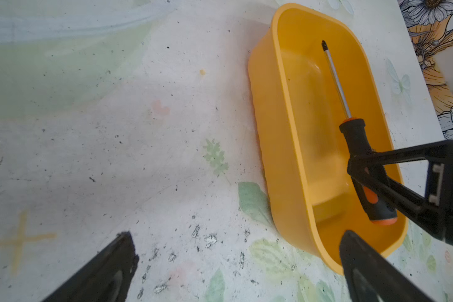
axial distance tip to the screwdriver (metres) ... 0.08
the screwdriver L/R ... right
